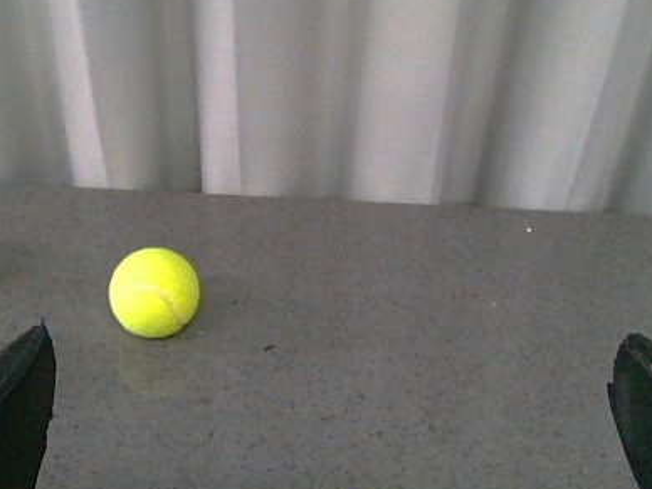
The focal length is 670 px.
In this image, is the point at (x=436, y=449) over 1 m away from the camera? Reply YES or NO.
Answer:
NO
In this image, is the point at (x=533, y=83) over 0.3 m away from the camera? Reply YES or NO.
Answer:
YES
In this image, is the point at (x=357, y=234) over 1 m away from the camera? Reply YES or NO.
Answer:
NO
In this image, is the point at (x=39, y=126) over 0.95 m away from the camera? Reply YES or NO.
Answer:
NO
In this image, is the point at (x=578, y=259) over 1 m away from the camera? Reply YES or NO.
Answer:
NO
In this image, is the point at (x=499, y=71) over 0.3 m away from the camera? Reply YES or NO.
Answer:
YES
